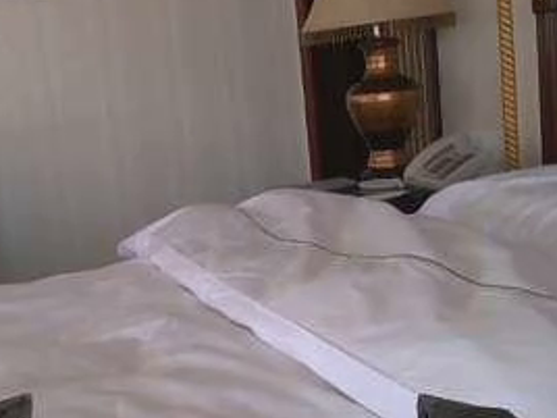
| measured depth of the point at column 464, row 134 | 2.3 m. |
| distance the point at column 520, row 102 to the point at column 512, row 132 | 0.1 m. |
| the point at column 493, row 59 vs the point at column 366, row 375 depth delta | 1.5 m. |
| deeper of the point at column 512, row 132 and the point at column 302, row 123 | The point at column 302, row 123. |
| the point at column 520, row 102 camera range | 2.1 m. |
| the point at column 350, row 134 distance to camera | 3.6 m. |
